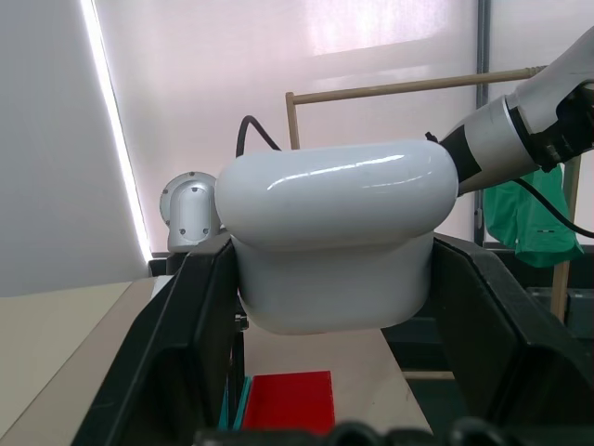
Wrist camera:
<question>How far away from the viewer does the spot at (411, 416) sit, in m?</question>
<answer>0.304</answer>
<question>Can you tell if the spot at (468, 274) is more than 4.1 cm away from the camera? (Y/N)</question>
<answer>Y</answer>
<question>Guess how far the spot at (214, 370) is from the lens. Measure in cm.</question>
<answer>7.0</answer>
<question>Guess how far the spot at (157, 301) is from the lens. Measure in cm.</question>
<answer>6.9</answer>
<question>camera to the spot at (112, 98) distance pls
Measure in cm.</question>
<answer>121.4</answer>
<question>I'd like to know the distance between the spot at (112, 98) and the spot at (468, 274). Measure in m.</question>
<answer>1.383</answer>
